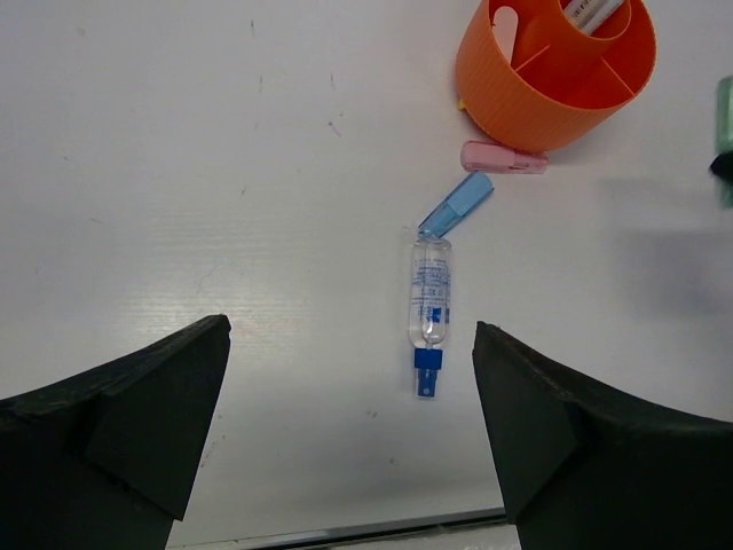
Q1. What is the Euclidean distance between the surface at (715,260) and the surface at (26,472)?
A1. 55.9cm

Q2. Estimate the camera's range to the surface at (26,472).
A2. 6.2cm

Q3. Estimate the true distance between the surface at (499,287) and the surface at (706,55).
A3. 37.9cm

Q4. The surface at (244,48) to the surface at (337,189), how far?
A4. 15.5cm

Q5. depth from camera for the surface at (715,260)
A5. 45.0cm

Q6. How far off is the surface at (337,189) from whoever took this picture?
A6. 39.3cm

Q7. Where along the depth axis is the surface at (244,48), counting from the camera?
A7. 40.2cm

